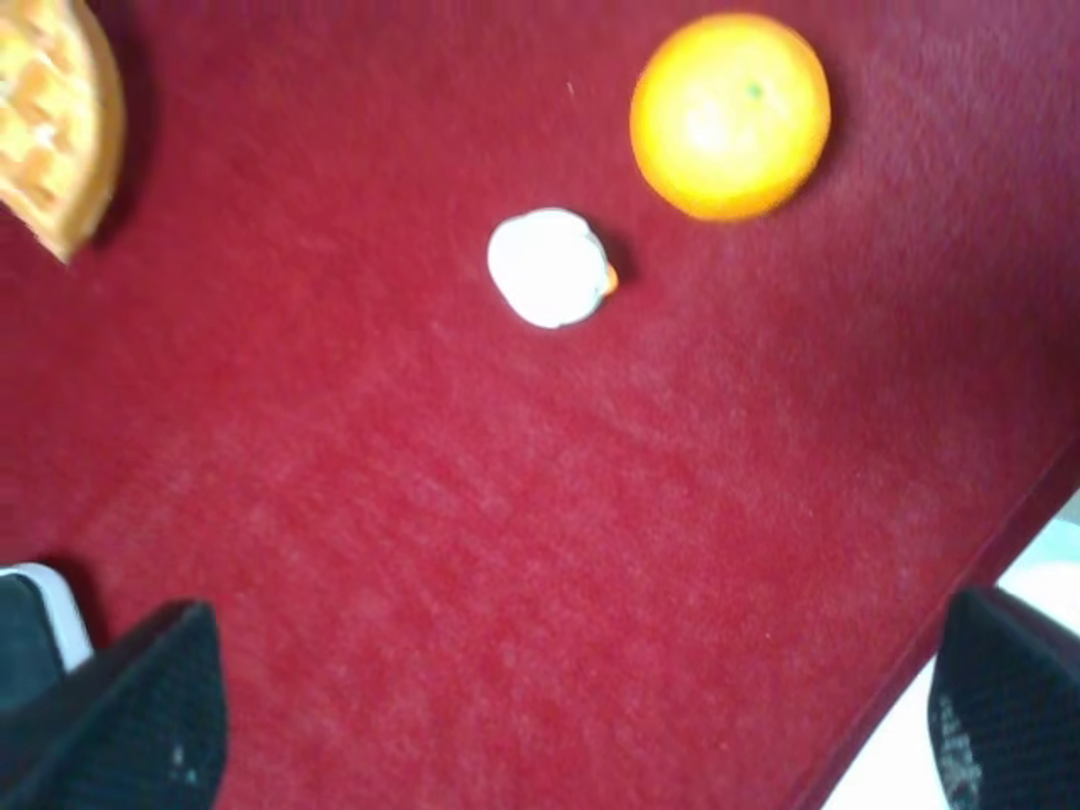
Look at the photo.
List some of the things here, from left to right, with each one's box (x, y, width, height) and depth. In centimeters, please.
- small white toy: [488, 208, 130, 121]; 39.7 cm
- orange fruit: [631, 14, 199, 205]; 37.0 cm

